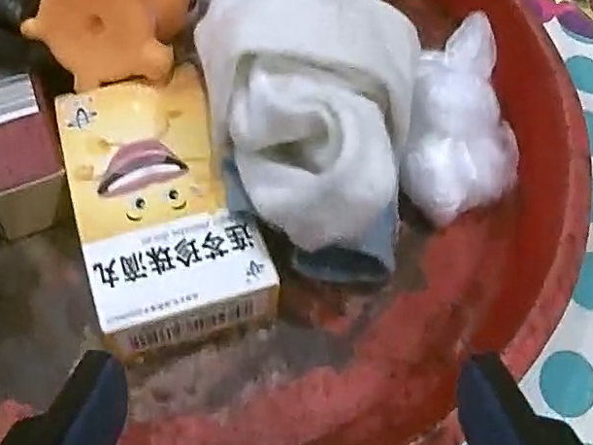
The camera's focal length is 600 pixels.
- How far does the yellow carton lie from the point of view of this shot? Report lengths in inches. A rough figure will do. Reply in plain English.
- The yellow carton sits 6 inches from the camera.
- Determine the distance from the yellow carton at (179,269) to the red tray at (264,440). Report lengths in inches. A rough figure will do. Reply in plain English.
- The straight-line distance between the yellow carton at (179,269) and the red tray at (264,440) is 2 inches.
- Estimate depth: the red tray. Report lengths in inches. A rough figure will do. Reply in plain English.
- Seen from the camera, the red tray lies at a depth of 7 inches.
